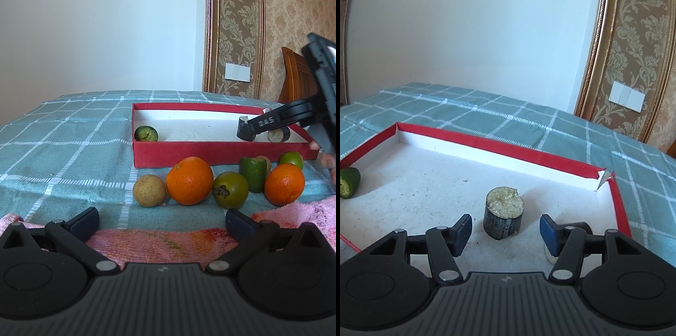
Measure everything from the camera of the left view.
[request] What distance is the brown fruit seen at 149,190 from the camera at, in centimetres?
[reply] approximately 15.7 centimetres
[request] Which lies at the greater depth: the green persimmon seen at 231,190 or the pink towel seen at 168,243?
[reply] the green persimmon
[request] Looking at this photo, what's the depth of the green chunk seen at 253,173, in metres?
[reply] approximately 0.184 metres
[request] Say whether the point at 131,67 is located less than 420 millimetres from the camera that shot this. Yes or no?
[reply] no
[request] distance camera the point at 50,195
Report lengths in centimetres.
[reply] approximately 16.9 centimetres
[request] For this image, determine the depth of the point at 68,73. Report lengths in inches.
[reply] approximately 29.4 inches
